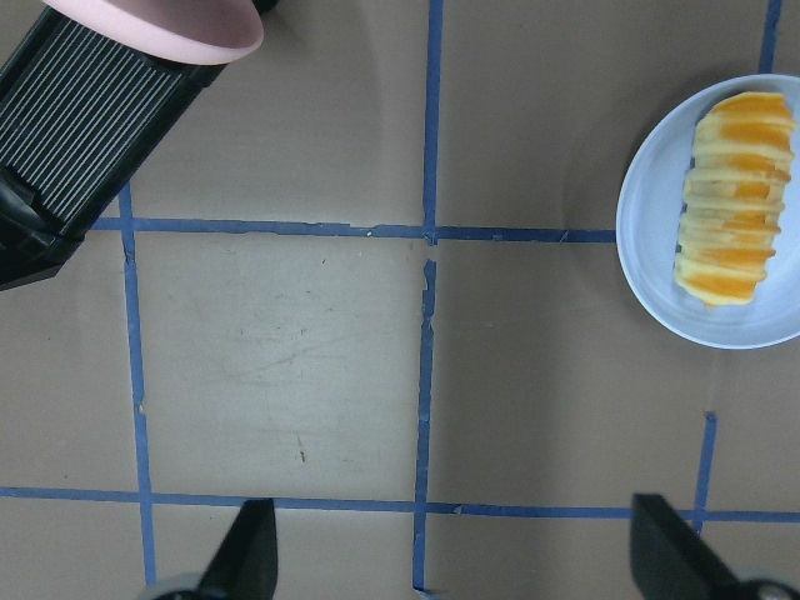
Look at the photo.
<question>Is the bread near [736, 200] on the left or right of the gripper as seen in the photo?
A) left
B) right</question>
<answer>B</answer>
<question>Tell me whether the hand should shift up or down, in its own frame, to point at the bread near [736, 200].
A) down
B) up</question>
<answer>B</answer>
